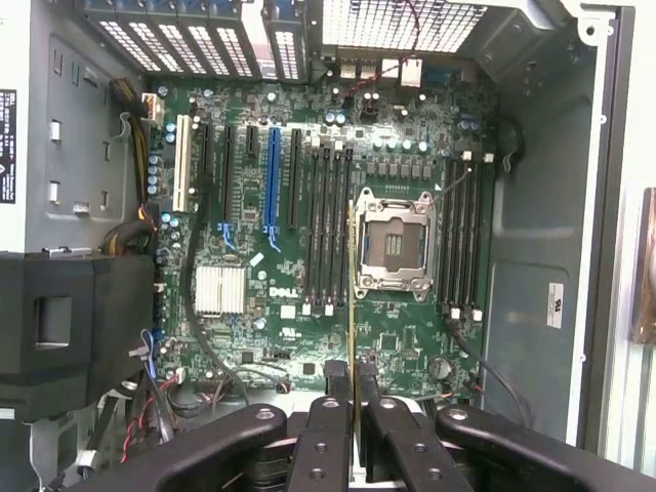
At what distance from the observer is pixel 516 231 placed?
0.34 m

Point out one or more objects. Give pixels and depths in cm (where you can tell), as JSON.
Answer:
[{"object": "empty processor socket", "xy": [392, 246], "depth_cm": 37.6}, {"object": "ram", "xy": [353, 297]}, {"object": "motherboard", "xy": [306, 338], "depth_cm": 38.1}]

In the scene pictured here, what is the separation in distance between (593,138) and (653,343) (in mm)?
299

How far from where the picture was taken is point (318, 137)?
0.36 metres

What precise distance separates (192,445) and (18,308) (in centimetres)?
20.5

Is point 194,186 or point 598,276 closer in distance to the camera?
point 598,276

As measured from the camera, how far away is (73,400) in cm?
25.9

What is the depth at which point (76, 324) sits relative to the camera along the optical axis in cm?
25.4

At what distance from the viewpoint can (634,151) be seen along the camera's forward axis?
1.314 feet

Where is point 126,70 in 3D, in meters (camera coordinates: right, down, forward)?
(-0.168, -0.152, 0.335)

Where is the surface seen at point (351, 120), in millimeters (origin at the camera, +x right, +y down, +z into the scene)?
(22, -121, 374)

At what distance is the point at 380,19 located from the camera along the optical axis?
289 millimetres

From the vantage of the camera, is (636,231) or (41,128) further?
(636,231)

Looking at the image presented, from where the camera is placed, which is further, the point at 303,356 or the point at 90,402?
the point at 303,356

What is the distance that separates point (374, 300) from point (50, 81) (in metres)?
0.30

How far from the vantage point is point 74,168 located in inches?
10.82

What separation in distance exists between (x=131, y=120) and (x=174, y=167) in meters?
0.05

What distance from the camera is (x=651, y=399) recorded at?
410 mm
